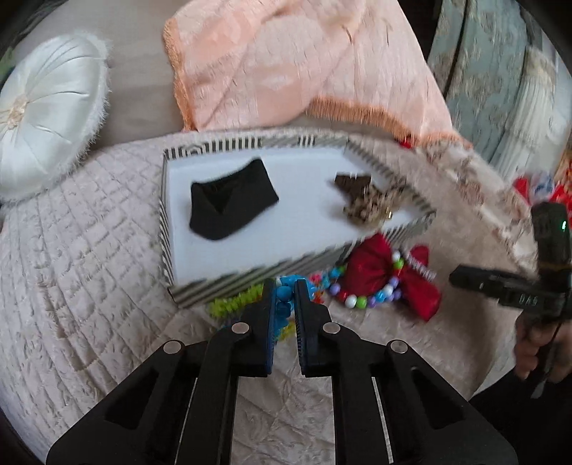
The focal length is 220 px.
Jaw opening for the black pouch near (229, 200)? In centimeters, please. approx. 5.5 cm
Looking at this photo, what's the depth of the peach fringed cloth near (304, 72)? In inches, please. approx. 14.9 in
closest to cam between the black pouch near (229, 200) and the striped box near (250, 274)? the striped box
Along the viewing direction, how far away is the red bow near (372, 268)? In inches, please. approx. 7.2 in
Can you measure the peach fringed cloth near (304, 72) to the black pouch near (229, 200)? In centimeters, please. approx. 38.4 cm
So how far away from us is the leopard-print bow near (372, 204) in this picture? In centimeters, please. approx. 24.4 cm
